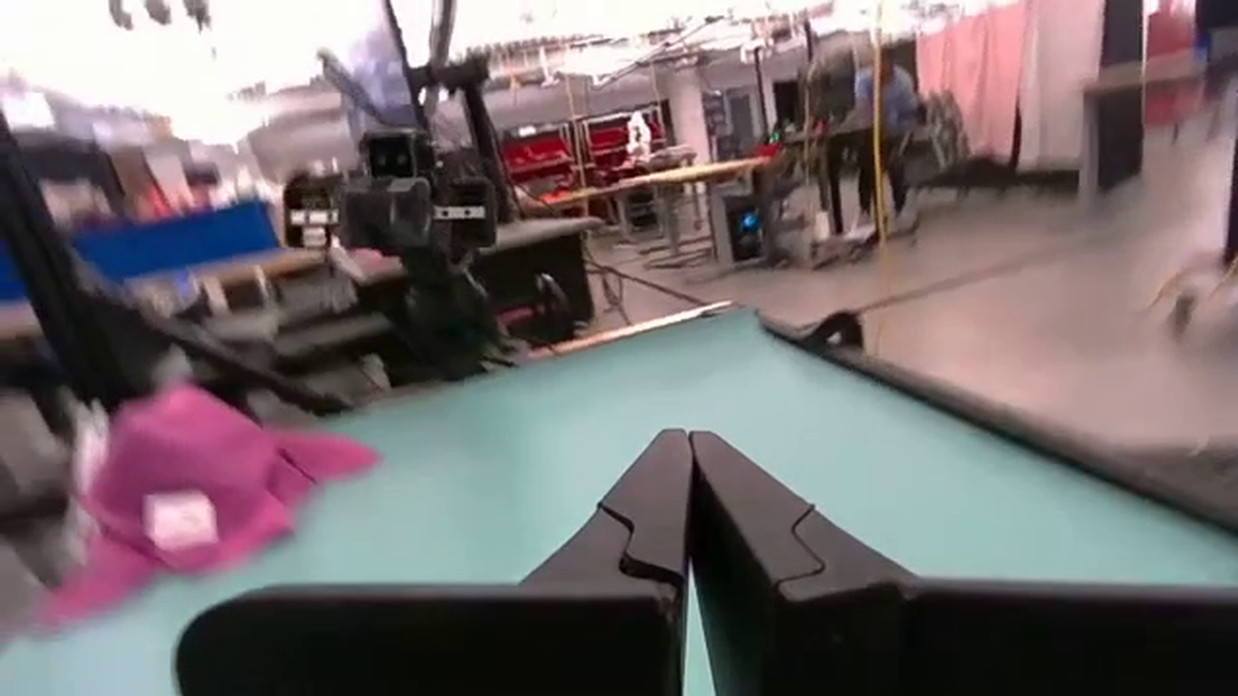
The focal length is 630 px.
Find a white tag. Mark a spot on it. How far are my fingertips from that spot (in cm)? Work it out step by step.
Where the fingertips would meet: pixel (685, 457), depth ≈ 10.9 cm
White tag: pixel (182, 528), depth ≈ 47.3 cm
Forward = object depth - fingertip depth = 47.3 - 10.9 = 36.4 cm
Right of the fingertips ≈ -34.7 cm
Down from the fingertips ≈ 11.7 cm
Straight-line distance = √(forward² + right² + down²) = √(36.4² + (-34.7)² + 11.7²) = 51.6 cm
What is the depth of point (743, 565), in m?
0.070
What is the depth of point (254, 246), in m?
1.713
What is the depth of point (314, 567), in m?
0.441
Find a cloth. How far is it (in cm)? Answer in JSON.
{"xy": [196, 457], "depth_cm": 48.8}
